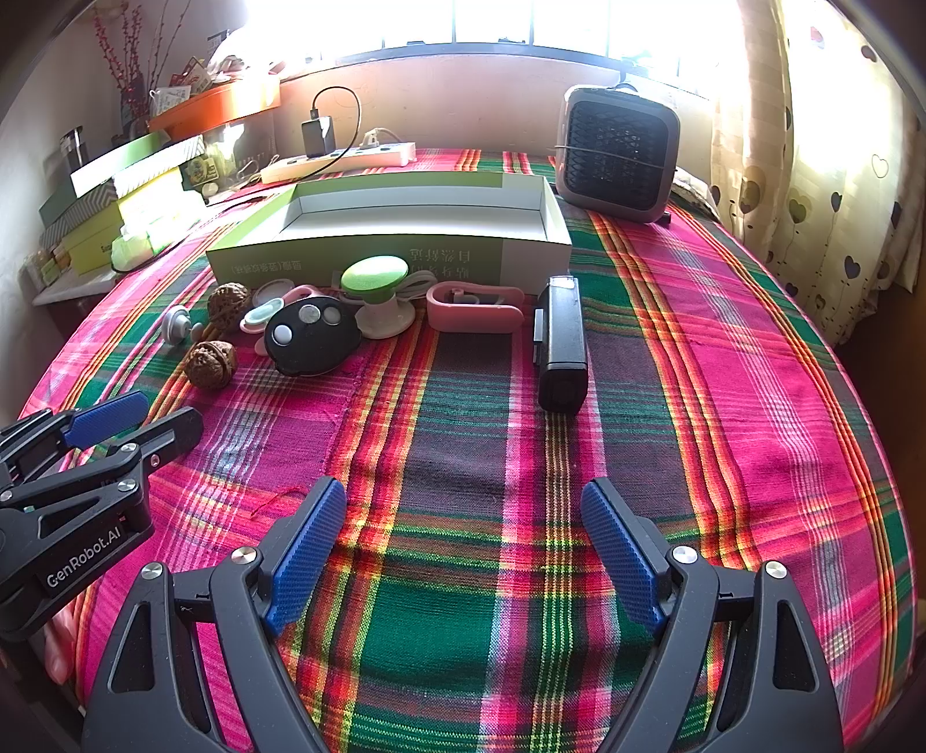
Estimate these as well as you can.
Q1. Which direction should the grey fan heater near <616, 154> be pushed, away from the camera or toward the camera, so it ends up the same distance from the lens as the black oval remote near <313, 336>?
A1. toward the camera

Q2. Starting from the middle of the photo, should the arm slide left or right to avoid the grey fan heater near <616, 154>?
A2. left

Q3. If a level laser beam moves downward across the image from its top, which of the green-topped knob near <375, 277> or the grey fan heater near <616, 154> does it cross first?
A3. the grey fan heater

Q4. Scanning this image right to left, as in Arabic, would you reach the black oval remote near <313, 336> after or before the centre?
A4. after

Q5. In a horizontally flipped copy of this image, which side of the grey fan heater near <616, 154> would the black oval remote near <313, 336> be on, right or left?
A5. right

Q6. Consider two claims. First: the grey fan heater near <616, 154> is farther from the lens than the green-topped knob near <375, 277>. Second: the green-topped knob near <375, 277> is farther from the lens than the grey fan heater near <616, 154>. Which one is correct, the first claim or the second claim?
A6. the first claim

